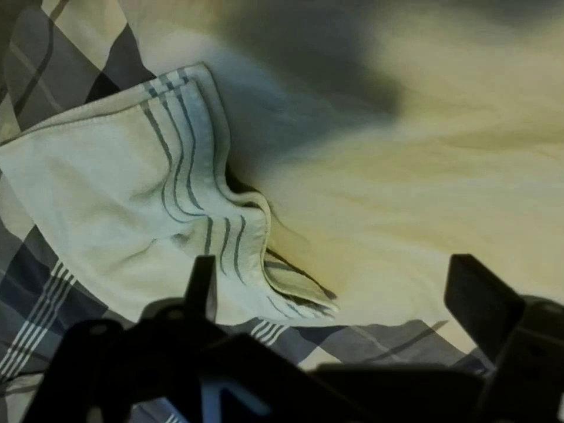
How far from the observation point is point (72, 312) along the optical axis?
61.3 centimetres

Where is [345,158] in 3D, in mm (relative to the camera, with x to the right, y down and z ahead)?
(56, -47, 394)

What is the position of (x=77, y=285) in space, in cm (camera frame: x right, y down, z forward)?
(-28.6, 10.3, 58.6)

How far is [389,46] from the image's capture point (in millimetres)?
356

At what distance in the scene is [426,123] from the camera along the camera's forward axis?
14.70 inches

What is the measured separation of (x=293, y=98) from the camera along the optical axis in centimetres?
37.8

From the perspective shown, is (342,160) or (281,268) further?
(281,268)

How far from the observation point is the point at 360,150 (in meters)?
0.389

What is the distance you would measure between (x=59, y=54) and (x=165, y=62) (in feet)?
0.524

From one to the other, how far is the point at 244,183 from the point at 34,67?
29.0 cm

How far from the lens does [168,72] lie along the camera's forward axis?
15.53 inches

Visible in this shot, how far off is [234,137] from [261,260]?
122mm

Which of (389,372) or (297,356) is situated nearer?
(389,372)

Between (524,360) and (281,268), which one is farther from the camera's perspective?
(281,268)

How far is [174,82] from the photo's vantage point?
399 millimetres

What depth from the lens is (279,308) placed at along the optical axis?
1.476 ft

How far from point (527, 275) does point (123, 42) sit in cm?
46.0

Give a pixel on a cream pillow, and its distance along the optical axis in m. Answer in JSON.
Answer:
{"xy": [462, 164], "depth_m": 0.385}
